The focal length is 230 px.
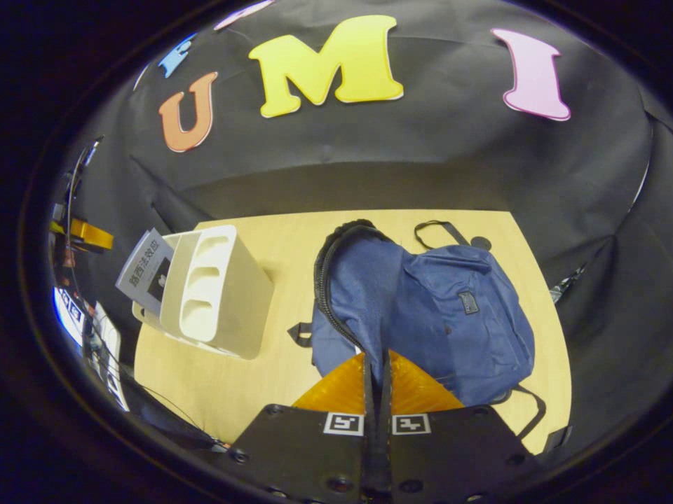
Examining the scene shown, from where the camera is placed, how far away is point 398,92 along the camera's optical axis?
332 millimetres

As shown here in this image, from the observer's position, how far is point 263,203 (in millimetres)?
656

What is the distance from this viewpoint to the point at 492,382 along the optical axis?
21.2 centimetres

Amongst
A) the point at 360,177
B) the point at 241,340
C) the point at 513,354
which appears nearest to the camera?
the point at 513,354

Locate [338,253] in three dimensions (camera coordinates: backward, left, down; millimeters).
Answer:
(-182, -2, 1)

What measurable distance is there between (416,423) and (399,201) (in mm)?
563

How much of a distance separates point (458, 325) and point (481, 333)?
0.04 m

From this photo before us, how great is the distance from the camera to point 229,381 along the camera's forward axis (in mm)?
358

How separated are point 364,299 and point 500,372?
273 millimetres

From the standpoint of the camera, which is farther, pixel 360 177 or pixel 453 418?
pixel 360 177

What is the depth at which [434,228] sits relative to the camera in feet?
1.67

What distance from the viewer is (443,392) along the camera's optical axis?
7.8 cm

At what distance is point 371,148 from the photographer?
44.7 cm

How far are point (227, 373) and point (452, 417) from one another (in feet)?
1.56

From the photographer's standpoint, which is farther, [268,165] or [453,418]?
[268,165]

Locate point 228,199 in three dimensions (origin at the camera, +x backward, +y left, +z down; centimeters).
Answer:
(-65.6, 35.8, -18.8)

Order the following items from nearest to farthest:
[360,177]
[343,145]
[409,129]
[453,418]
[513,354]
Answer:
[453,418]
[513,354]
[409,129]
[343,145]
[360,177]

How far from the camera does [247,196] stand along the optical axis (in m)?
0.64

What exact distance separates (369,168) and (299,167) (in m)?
0.18

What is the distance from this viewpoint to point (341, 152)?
0.48 metres

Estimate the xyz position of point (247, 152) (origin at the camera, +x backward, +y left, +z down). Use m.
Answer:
(-0.526, 0.254, -0.301)

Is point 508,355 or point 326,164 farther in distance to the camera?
point 326,164

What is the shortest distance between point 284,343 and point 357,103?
566mm
